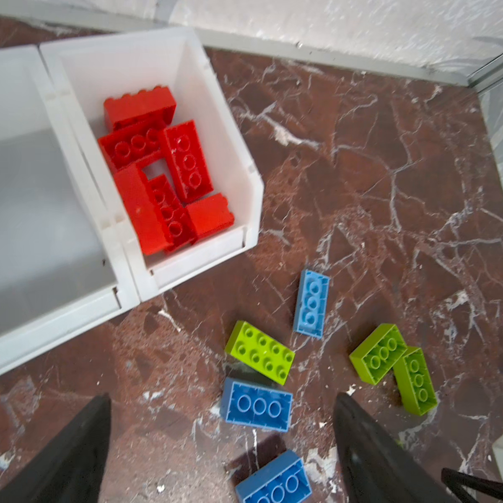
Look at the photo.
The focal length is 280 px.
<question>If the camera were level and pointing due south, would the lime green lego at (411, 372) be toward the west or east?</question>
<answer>west</answer>
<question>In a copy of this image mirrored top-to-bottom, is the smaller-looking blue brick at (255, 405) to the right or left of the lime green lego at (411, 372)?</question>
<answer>left</answer>
